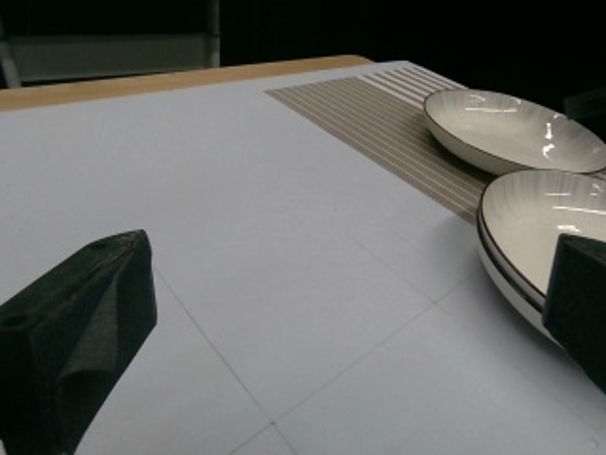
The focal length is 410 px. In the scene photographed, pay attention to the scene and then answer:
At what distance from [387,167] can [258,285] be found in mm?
184

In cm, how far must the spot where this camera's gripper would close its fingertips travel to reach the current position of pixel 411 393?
11.6

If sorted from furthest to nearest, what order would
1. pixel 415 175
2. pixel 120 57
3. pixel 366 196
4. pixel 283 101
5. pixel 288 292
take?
pixel 120 57
pixel 283 101
pixel 415 175
pixel 366 196
pixel 288 292

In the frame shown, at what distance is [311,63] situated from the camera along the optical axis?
0.599 m

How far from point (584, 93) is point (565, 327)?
433mm

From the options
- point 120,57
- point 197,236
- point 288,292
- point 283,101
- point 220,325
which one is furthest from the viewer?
point 120,57

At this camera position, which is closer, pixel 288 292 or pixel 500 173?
pixel 288 292

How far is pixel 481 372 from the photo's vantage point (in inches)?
8.26

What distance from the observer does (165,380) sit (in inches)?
7.20

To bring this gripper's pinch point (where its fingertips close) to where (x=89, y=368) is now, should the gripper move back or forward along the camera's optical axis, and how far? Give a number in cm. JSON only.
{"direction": "back", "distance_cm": 4.7}

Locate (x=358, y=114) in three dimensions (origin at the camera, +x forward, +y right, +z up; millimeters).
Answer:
(447, 61, 123)

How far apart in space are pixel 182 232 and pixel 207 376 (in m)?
0.104

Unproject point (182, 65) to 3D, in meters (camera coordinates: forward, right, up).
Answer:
(1.644, -0.480, 0.646)

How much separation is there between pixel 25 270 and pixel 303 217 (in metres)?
0.168

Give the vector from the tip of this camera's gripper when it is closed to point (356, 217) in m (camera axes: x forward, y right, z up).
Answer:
(0.187, 0.028, 0.015)

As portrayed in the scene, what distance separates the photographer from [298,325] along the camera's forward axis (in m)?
0.217

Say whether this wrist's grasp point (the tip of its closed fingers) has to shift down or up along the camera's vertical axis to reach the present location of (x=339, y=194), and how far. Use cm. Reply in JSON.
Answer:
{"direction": "up", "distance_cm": 3.3}

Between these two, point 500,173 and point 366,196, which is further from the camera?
point 500,173

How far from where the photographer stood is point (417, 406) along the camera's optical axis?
19.0 cm

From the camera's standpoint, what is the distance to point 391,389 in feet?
0.640

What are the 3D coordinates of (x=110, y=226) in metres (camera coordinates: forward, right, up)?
(0.255, -0.119, 0.001)

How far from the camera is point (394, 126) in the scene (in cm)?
43.7

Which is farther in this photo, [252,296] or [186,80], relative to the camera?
[186,80]

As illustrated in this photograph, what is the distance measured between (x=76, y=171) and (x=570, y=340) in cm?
30.9

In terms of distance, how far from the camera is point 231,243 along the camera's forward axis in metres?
0.260

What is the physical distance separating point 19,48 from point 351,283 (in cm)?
153.1

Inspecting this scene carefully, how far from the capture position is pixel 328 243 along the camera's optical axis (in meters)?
0.273
